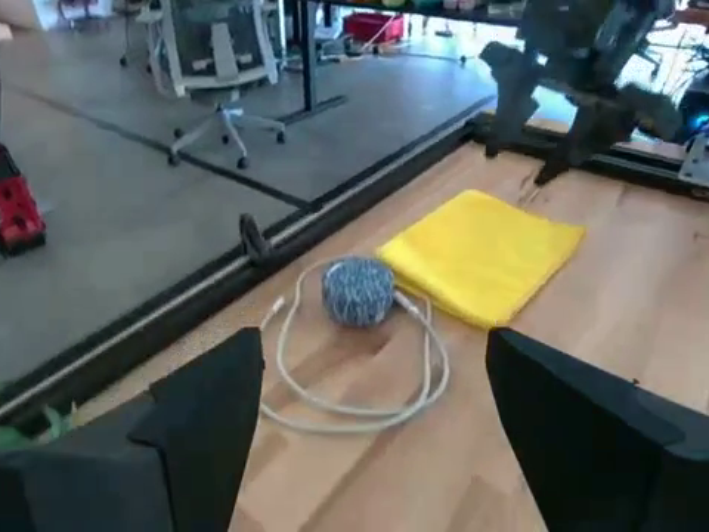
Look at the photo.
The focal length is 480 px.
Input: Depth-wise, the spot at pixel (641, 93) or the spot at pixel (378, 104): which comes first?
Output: The spot at pixel (641, 93)
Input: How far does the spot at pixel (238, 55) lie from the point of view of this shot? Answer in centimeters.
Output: About 255 cm
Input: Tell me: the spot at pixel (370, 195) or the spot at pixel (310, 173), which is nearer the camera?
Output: The spot at pixel (370, 195)
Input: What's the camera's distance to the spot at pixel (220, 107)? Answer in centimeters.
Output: About 292 cm
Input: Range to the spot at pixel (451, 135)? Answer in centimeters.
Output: About 75 cm
